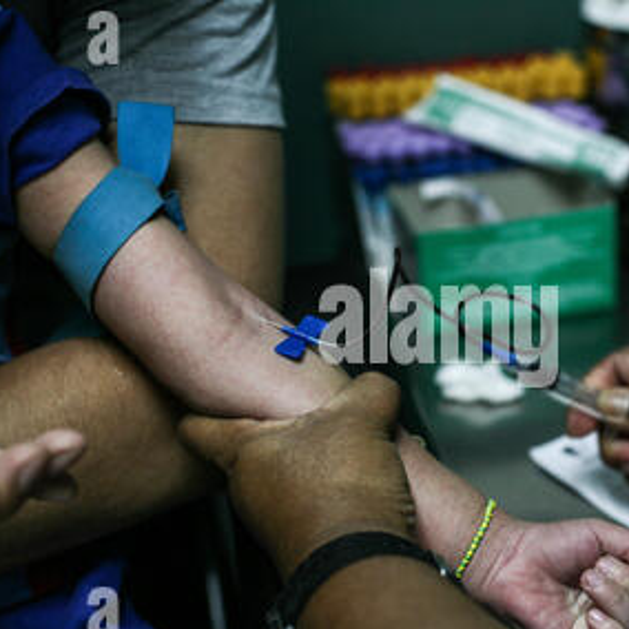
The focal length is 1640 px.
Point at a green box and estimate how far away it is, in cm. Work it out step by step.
Position in the image: (521, 240)
Opposite edges: (399, 224), (616, 249)
Span in pixels = √((616 − 399)² + (249 − 224)²) = 218 px
Physical span ≈ 15.2 cm
Depth = focal length × physical span / span in pixels = 1640 × 15.2 / 218 = 114.3 cm
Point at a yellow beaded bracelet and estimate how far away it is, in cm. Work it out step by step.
Position in the image: (477, 539)
Opposite edges: (457, 579), (495, 501)
Span in pixels = √((495 − 457)² + (579 − 501)²) = 87 px
Physical span ≈ 4.6 cm
Depth = focal length × physical span / span in pixels = 1640 × 4.6 / 87 = 86.7 cm
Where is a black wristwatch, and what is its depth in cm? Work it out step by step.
Position in the image: (331, 568)
Opposite edges: (266, 621), (399, 537)
Span in pixels = √((399 − 266)² + (621 − 537)²) = 157 px
Physical span ≈ 7.4 cm
Depth = focal length × physical span / span in pixels = 1640 × 7.4 / 157 = 77.3 cm
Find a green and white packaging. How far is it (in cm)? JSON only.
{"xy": [521, 131], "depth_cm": 124.8}
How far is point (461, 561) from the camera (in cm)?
86.5
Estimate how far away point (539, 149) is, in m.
1.229
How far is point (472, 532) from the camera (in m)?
0.879
